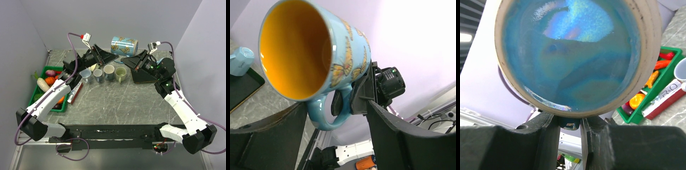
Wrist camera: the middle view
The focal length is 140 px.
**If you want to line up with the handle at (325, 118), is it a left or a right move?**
left

